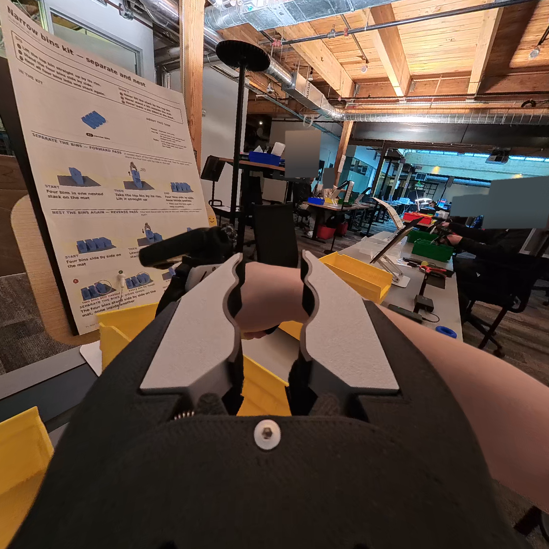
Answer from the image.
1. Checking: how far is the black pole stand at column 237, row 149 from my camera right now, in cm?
Somewhere near 195.2 cm.
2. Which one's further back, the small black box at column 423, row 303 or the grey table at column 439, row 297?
The grey table lies farther out.
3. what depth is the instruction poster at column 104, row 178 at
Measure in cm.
About 38.0 cm.
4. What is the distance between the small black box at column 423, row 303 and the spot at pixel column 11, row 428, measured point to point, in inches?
My estimate is 49.2 in.
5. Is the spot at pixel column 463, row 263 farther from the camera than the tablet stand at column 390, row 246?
Yes.
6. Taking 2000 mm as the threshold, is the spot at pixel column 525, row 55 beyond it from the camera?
Yes.
